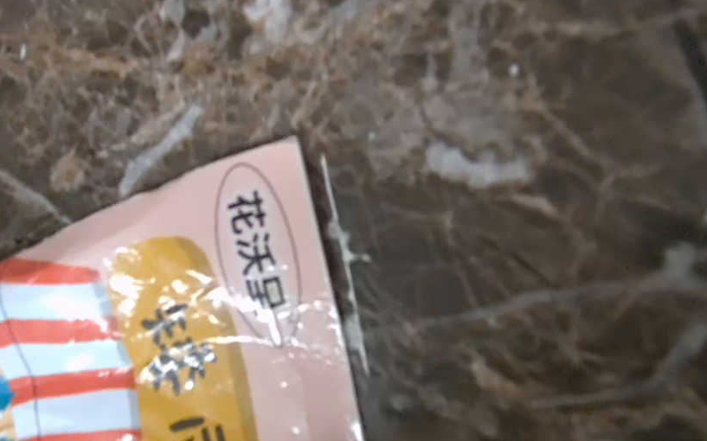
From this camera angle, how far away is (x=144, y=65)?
110 mm

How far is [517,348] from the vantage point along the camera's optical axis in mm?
92

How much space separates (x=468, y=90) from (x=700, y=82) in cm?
3.1

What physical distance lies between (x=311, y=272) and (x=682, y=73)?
0.197 feet

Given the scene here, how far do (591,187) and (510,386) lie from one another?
0.030 m

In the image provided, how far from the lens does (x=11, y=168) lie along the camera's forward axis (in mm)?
117

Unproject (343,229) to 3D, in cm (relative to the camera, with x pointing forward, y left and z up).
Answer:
(9.9, 0.2, -0.2)

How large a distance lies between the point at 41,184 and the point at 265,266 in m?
0.054

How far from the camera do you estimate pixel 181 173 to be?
4.21 inches

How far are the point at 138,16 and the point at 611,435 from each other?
0.106 meters

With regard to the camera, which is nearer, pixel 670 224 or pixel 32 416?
pixel 670 224

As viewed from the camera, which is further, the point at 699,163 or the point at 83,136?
the point at 83,136

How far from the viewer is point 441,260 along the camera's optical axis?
9.5cm

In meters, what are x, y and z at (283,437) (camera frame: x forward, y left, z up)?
(0.097, 0.012, -0.035)

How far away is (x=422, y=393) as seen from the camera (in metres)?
0.094

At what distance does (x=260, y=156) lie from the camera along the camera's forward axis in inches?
4.04

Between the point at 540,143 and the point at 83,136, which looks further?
the point at 83,136

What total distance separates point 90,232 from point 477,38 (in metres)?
0.077

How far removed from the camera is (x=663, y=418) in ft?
0.284

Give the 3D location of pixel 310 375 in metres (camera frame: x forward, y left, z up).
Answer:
(0.097, 0.008, -0.025)

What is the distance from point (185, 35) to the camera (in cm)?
10.9
